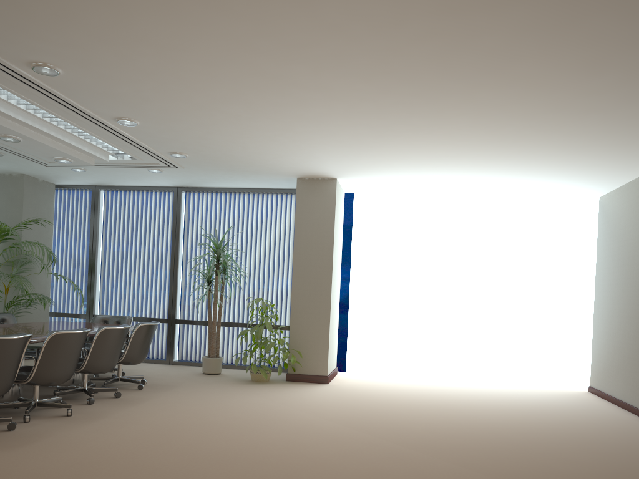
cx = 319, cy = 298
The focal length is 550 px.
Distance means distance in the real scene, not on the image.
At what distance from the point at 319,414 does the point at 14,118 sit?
439cm

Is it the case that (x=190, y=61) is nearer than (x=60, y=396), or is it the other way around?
(x=190, y=61)

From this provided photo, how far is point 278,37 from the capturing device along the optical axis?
374 cm

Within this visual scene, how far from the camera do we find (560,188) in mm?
8048

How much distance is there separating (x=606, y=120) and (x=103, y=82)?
4512 millimetres

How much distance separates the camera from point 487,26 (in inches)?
136

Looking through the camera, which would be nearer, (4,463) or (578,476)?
(4,463)

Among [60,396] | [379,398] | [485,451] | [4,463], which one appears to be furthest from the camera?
[379,398]

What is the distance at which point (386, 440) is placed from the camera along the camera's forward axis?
504 cm

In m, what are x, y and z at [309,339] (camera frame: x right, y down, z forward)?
(-0.15, 0.62, 8.19)

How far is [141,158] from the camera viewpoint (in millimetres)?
7426

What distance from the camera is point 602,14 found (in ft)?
10.7

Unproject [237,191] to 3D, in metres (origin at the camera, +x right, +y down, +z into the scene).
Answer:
(-1.38, -1.78, 9.24)

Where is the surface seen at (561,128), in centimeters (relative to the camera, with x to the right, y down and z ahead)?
(237, -165, 538)

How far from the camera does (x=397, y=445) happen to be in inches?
193

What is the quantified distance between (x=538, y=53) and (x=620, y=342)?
5064 millimetres

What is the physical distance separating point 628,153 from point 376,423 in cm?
408

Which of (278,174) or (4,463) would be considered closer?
(4,463)

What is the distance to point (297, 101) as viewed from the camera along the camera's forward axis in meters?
4.98

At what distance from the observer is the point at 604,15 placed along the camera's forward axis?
327 centimetres

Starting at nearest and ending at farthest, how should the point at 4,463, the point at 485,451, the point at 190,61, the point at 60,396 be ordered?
the point at 4,463 < the point at 190,61 < the point at 485,451 < the point at 60,396

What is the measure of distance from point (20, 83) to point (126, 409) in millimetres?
3265

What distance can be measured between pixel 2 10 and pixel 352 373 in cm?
709
